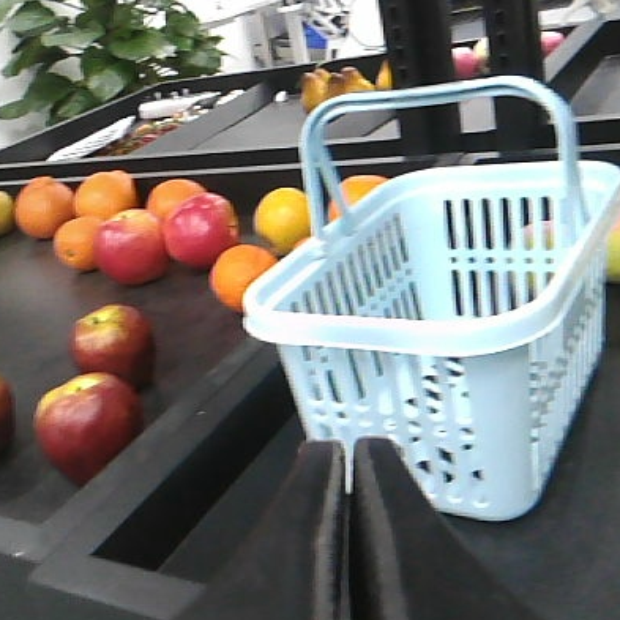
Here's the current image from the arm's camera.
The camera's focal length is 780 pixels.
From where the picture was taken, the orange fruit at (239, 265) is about 81.4cm away.
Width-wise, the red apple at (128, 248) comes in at 8.4cm.
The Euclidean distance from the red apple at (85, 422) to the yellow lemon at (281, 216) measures 43.2cm.
